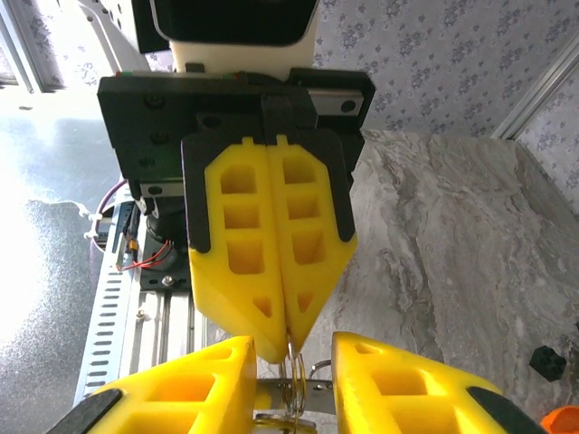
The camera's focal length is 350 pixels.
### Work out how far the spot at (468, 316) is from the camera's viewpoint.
Roughly 508 millimeters.

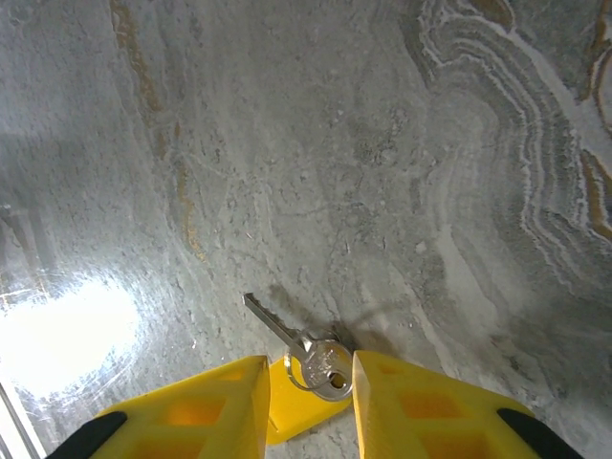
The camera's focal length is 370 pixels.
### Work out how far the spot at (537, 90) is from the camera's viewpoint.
Roughly 78 millimeters.

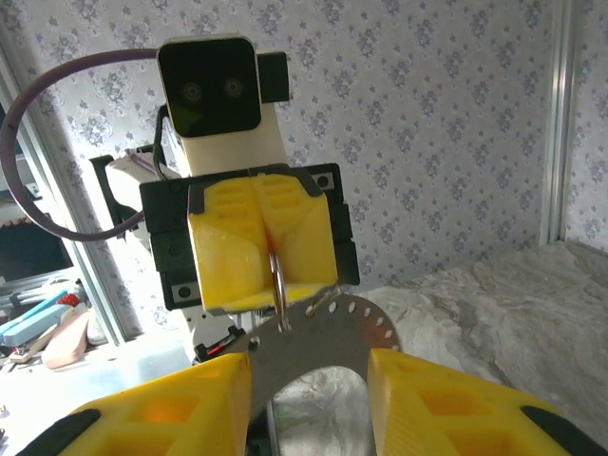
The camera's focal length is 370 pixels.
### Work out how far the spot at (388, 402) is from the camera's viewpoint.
Roughly 74 millimeters.

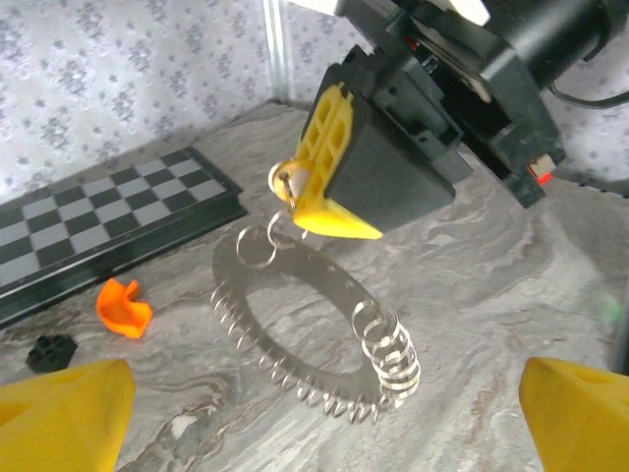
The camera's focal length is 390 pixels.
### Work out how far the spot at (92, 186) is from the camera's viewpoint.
Roughly 564 millimeters.

